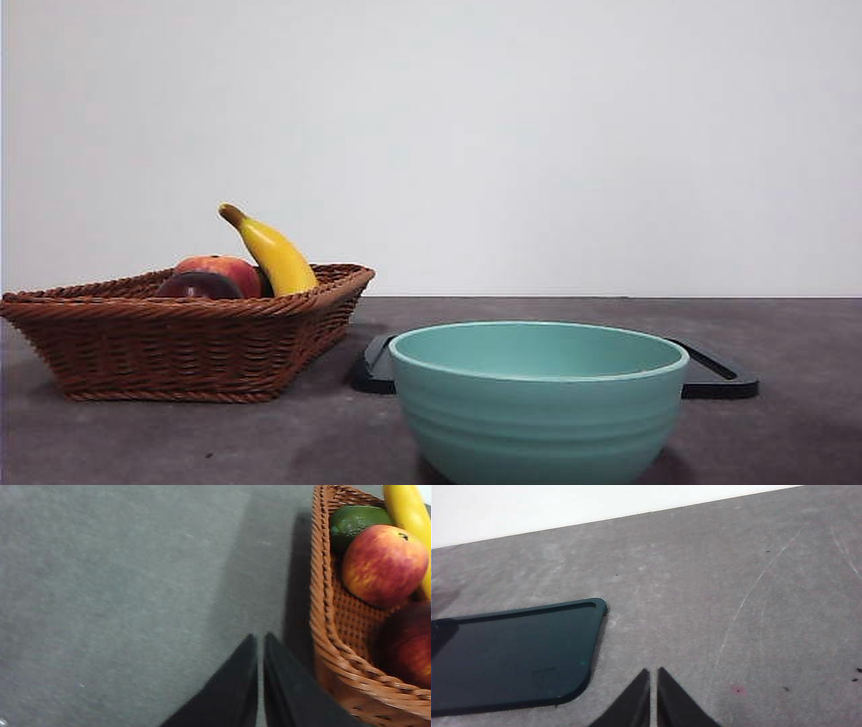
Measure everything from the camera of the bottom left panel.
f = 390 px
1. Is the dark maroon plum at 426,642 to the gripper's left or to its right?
Right, I think.
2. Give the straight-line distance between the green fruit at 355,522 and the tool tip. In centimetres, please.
About 29.0 cm straight-line.
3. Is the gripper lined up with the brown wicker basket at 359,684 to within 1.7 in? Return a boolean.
false
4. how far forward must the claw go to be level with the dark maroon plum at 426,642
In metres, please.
About 0.124 m along the axis.
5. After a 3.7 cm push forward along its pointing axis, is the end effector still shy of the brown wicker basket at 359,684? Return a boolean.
true
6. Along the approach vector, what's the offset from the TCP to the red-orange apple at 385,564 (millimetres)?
199 mm in the pointing direction.
